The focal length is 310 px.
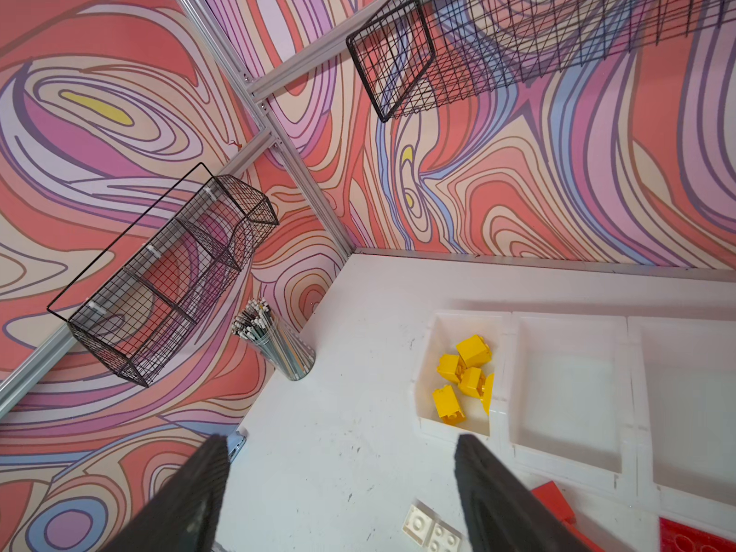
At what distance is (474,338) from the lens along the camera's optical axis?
52.2 centimetres

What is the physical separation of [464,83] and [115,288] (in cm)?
66.4

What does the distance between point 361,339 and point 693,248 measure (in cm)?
53.8

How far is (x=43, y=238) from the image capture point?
450 millimetres

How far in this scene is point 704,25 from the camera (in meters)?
0.34

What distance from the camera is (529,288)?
22.85 inches

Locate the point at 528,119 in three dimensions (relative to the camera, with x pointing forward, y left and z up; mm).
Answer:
(475, -230, 213)

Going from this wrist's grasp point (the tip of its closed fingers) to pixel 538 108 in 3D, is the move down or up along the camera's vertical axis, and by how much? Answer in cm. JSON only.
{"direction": "up", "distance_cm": 27.0}

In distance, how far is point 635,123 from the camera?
16.57 inches

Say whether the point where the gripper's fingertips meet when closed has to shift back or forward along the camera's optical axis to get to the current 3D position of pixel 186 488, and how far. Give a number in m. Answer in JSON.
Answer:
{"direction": "back", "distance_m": 0.027}

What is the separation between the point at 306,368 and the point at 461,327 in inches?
13.64

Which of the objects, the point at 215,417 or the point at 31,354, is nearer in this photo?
the point at 31,354

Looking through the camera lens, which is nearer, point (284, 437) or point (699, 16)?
point (699, 16)

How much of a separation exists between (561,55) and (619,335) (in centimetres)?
32.2

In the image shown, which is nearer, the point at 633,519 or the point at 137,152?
the point at 633,519

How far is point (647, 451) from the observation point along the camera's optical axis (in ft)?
1.06

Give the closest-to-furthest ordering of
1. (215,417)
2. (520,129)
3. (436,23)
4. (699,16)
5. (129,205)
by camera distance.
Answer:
(699,16) → (436,23) → (520,129) → (129,205) → (215,417)

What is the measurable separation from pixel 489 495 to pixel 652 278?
0.57m

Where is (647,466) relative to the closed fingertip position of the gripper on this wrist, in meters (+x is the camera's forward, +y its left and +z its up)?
(0.230, -0.274, -0.119)

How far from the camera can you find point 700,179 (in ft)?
1.41

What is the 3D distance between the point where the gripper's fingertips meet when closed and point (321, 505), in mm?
497

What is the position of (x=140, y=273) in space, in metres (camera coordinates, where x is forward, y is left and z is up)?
(0.534, 0.426, 0.003)

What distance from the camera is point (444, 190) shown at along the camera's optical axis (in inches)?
25.13

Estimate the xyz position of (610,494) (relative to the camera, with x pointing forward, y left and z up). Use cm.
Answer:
(34.6, -24.6, -21.0)

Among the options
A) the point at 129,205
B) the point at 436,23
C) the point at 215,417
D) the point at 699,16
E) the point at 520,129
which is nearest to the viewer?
the point at 699,16

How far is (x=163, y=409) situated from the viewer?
615mm

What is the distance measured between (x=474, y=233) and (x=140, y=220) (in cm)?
66.5
